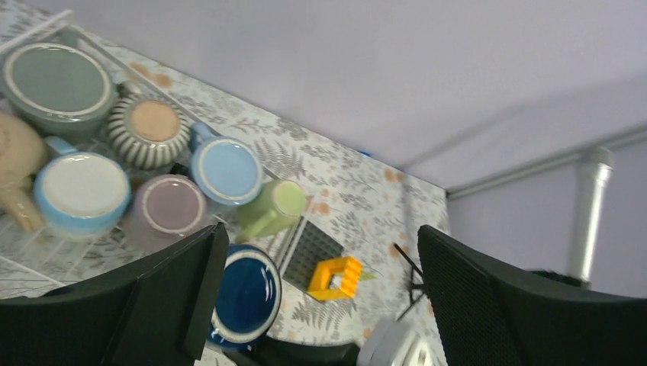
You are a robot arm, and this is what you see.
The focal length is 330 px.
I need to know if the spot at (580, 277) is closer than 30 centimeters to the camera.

No.

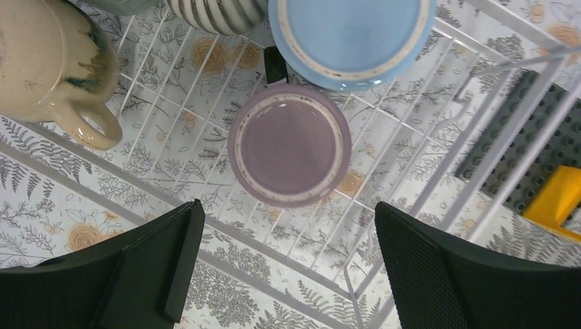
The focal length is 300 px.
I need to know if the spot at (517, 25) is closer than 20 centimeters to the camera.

No.

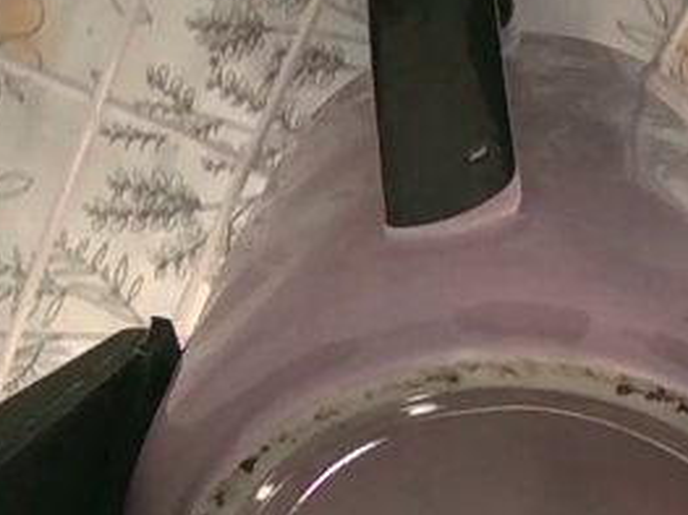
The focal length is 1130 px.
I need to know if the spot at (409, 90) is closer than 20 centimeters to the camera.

Yes.

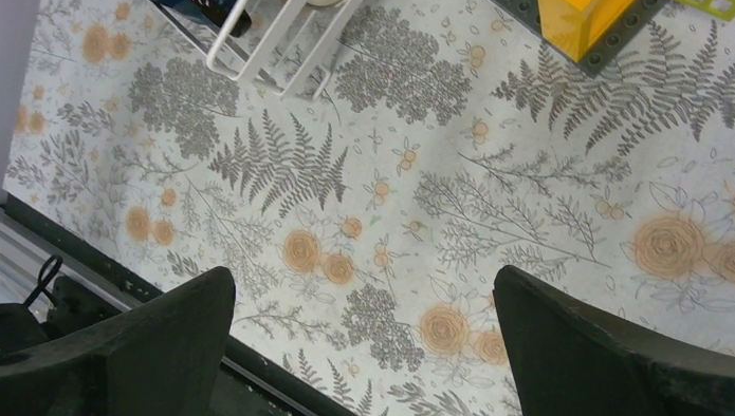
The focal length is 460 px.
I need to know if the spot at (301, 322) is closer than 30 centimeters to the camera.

No.

